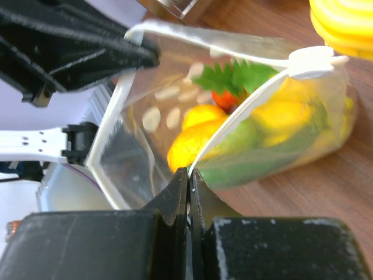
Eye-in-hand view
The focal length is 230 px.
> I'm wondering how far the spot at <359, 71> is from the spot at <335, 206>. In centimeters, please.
16.9 cm
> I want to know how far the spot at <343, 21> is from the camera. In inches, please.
3.3 in
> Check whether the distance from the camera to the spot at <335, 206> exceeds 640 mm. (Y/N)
N
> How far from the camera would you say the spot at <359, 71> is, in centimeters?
28.2 cm
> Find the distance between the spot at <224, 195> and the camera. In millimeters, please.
381 mm
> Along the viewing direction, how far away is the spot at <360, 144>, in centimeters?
27.1 cm
